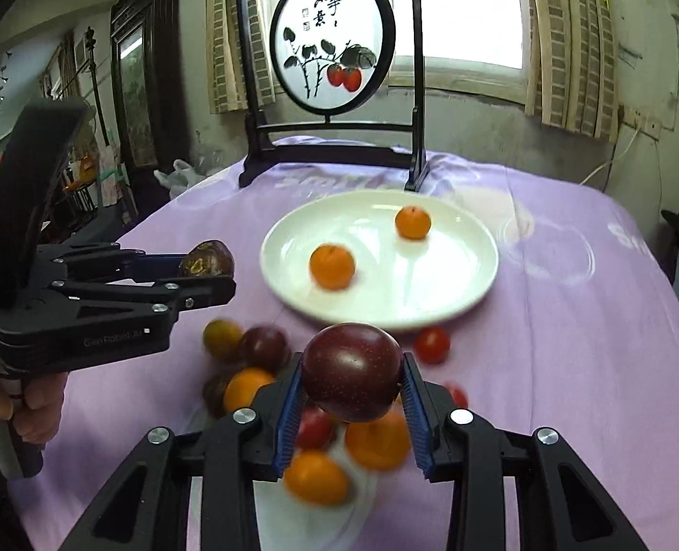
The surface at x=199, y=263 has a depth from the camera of 17.4 centimetres.
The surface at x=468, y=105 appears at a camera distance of 86.7 centimetres.
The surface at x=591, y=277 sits 26.7 centimetres from the camera.
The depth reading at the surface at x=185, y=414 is 20.5 centimetres.
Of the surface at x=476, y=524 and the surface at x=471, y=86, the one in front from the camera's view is the surface at x=476, y=524.
